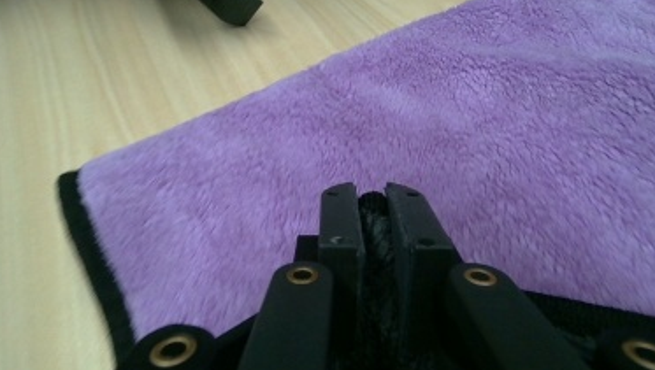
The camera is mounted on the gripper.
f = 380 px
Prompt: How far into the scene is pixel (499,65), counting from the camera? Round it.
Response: Approximately 15 centimetres

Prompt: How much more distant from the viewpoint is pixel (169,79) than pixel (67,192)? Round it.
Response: Approximately 5 centimetres

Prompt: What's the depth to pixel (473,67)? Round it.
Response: Approximately 15 centimetres

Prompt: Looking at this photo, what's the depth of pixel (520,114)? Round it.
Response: Approximately 14 centimetres

